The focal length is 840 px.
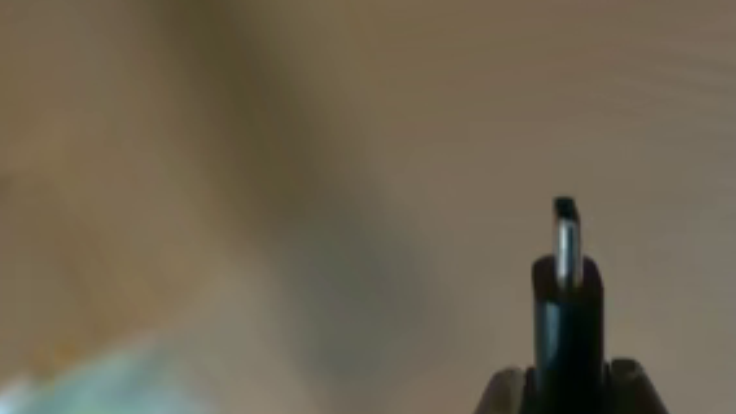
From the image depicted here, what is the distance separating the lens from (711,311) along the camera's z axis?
0.16 m

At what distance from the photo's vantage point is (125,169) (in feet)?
1.69

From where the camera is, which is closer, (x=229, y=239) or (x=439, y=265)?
(x=439, y=265)

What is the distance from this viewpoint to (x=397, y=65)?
22.0 cm

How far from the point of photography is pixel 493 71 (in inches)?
7.36

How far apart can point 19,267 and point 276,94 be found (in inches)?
25.39

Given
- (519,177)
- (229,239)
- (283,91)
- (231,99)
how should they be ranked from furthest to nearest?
1. (229,239)
2. (231,99)
3. (283,91)
4. (519,177)

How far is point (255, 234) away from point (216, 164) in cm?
3.4

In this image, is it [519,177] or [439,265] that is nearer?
[519,177]

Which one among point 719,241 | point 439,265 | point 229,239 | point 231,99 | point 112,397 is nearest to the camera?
point 719,241

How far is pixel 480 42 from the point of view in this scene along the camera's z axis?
0.609 ft

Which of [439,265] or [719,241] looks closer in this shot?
[719,241]

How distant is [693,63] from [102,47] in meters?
0.36

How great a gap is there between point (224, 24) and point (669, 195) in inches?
7.44

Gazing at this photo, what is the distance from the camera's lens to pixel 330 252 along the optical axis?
31.9cm

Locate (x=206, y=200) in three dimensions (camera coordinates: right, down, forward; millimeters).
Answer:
(-72, -4, 414)

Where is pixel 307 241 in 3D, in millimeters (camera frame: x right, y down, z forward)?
(-21, 13, 332)

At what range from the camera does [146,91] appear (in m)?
0.41

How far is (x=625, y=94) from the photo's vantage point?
0.15 m

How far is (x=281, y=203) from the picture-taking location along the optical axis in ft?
1.10

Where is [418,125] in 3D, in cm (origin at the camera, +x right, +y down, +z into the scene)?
(1.4, -2.2, 22.5)

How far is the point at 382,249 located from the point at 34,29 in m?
0.35

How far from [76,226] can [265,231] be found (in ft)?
1.38
